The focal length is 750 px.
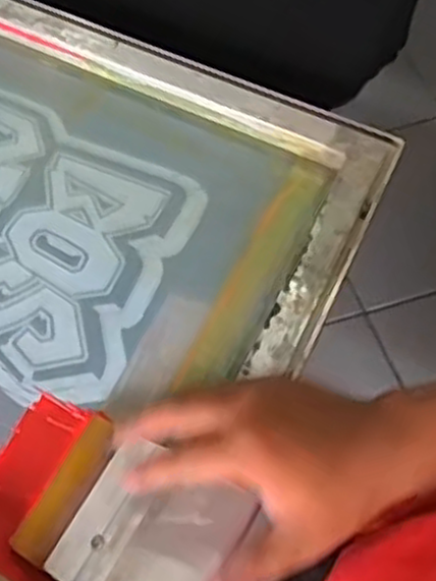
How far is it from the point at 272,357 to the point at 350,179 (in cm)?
16.0

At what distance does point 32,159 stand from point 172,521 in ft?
1.047

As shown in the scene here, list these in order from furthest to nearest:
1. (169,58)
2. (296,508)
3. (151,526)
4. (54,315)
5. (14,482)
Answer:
1. (169,58)
2. (54,315)
3. (14,482)
4. (151,526)
5. (296,508)

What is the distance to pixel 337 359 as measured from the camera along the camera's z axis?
4.746 feet

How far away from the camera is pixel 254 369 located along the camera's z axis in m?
0.525

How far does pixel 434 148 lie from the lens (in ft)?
5.922

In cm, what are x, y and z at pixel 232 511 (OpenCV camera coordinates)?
(0.6, 12.2, 45.2)

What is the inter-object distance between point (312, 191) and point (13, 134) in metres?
0.258

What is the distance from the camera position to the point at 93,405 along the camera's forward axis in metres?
0.536

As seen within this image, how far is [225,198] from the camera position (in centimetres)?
62.1

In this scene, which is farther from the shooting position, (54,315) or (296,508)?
(54,315)

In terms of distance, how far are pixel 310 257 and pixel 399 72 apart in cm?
137.7

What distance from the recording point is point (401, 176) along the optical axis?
72.54 inches

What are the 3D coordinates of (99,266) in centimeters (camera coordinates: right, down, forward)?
(-9.2, -1.9, 58.0)

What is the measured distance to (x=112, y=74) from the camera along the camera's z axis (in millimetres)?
650

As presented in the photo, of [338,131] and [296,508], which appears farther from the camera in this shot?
[338,131]

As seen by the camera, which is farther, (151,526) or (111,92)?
(111,92)

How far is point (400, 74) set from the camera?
179.9 centimetres

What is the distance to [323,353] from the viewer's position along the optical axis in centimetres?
144.5

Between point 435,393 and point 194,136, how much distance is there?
11.87 inches

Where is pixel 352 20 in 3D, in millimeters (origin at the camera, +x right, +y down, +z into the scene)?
(134, -267, 739)

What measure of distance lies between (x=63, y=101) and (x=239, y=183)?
175 millimetres

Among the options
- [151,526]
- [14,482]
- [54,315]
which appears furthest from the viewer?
[54,315]
